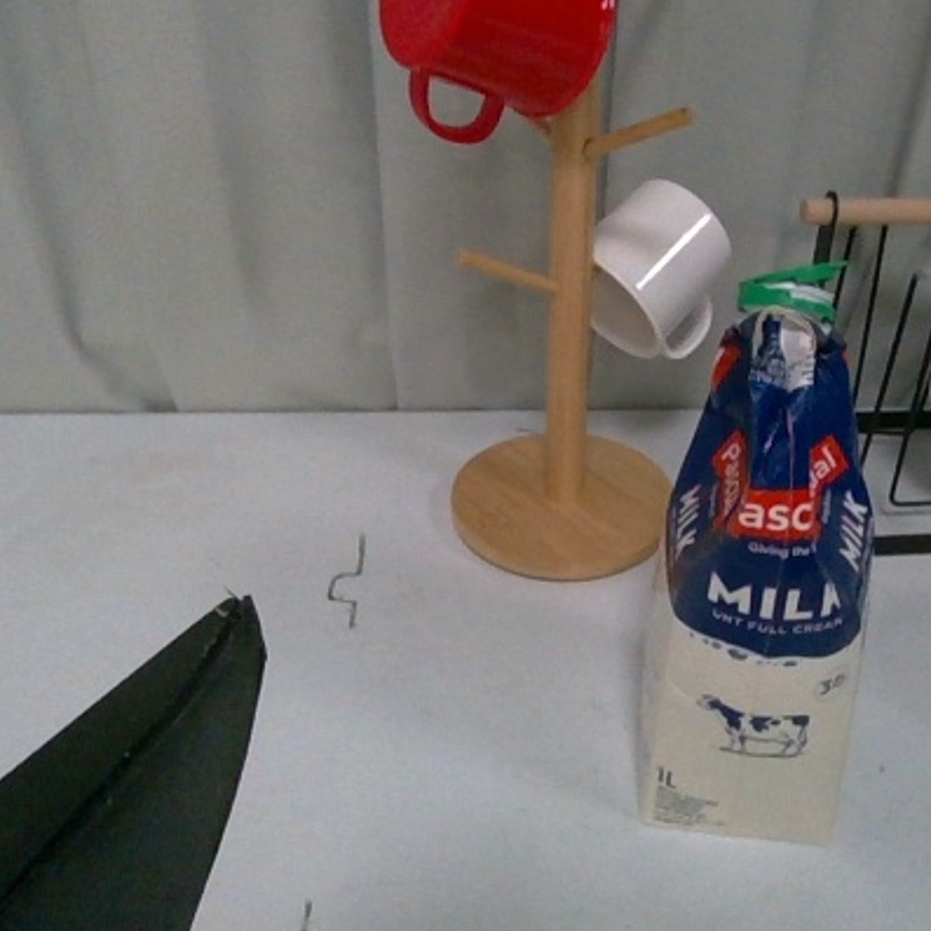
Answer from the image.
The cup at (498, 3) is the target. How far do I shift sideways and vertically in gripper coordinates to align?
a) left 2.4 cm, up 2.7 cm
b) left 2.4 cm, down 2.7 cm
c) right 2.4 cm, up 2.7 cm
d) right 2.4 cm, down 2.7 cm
a) left 2.4 cm, up 2.7 cm
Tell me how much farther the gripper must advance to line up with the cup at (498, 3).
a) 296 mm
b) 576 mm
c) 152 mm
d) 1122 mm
a) 296 mm
